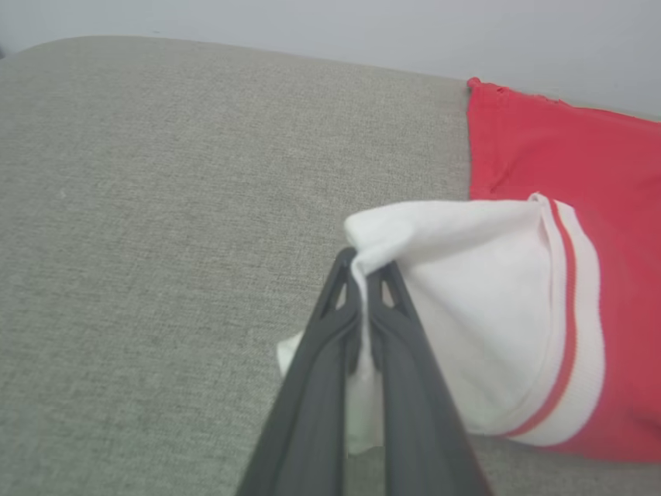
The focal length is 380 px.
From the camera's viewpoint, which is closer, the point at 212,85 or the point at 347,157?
the point at 347,157

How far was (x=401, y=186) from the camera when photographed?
0.743ft

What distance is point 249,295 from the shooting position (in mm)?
175

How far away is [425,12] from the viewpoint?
48.2 centimetres

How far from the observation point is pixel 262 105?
0.946ft

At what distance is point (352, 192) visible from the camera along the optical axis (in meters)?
0.22

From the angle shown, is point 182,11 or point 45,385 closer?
point 45,385

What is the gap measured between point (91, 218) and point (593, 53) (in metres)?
0.62

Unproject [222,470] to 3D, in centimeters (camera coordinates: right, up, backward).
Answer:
(-3.6, -7.4, -13.4)

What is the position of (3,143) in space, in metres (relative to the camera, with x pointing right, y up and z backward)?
(-0.201, 0.065, -0.250)

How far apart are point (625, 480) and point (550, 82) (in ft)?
1.82

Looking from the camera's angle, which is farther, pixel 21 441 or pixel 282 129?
pixel 282 129

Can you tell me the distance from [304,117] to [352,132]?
39 millimetres

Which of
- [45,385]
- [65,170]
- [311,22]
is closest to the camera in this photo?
[45,385]

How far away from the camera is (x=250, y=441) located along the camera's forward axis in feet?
0.46

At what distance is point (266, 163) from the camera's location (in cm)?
23.7

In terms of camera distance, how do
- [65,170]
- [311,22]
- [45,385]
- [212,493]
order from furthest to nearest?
[311,22]
[65,170]
[45,385]
[212,493]

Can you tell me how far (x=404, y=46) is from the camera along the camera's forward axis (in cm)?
51.9

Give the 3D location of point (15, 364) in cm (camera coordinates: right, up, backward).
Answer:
(-11.7, -4.4, -15.5)

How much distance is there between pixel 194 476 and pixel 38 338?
0.09 meters

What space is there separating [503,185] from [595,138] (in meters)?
0.11

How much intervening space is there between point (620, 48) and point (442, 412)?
638 millimetres

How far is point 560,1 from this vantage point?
43.9 centimetres
